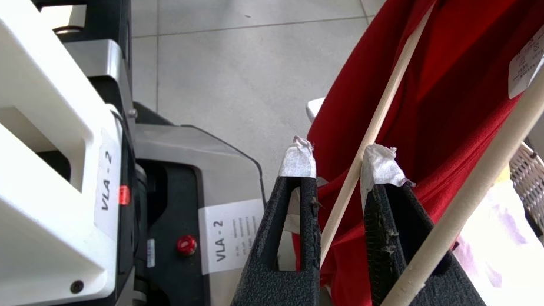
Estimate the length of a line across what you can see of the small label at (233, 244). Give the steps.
True span ≈ 10.0 cm
Endpoints: (230, 203), (235, 268)
Apparent span = √((235 - 230)² + (268 - 203)²) = 65 px
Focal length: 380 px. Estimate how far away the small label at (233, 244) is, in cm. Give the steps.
Distance from the camera = focal length · true span / apparent span = 380 · 10.0 / 65 = 58.5 cm
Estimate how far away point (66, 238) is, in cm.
27.2
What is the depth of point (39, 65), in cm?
26.5
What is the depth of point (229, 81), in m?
1.03
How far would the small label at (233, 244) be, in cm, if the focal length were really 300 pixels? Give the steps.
Distance from the camera = focal length · true span / apparent span = 300 · 10.0 / 65 = 46.2 cm
